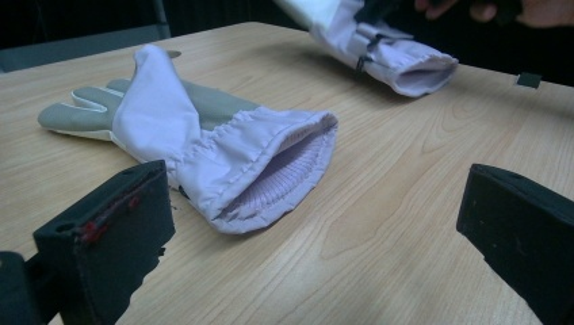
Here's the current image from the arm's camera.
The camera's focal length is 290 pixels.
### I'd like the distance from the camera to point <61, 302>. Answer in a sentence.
Point <61, 302> lies at roughly 0.057 m from the camera.

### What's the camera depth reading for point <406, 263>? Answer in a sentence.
Along the camera's viewing axis, point <406, 263> is 0.149 m out.

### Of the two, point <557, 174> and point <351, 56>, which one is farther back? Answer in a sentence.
Between point <557, 174> and point <351, 56>, the more distant from the lens is point <351, 56>.

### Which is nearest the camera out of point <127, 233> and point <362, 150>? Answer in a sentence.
Checking point <127, 233> against point <362, 150>, the one with less depth is point <127, 233>.

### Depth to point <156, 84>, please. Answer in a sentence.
The range from the camera to point <156, 84> is 0.221 m.

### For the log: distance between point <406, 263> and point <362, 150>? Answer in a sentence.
Point <406, 263> and point <362, 150> sit about 0.102 m from each other.

